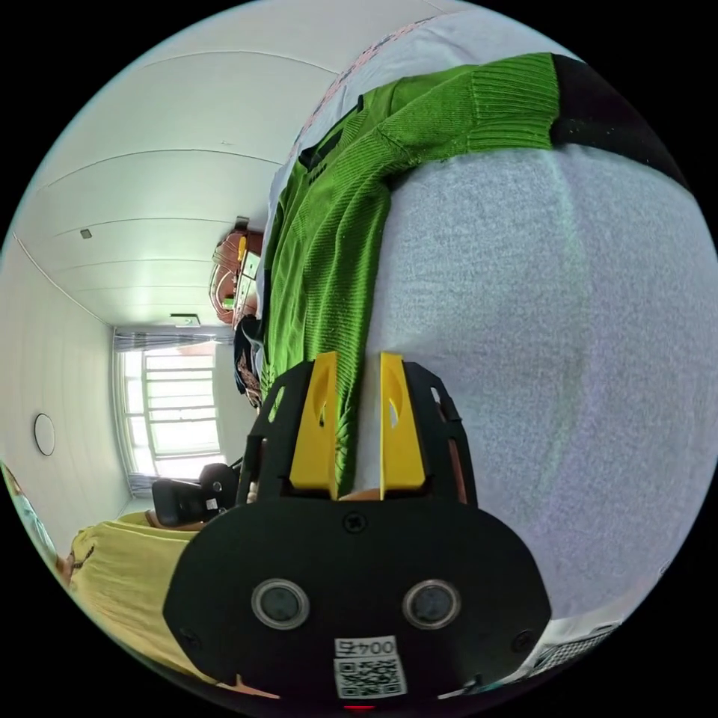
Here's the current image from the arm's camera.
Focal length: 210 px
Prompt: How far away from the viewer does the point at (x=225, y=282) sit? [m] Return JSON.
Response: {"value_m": 1.835}

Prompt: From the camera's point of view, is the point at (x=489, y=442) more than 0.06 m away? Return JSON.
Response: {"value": true}

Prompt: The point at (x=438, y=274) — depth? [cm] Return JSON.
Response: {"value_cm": 13.5}

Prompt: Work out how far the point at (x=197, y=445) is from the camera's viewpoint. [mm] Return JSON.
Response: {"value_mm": 2973}

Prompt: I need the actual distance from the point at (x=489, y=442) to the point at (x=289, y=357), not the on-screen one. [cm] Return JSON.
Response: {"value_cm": 35.6}

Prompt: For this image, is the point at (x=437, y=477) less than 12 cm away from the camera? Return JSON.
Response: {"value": true}

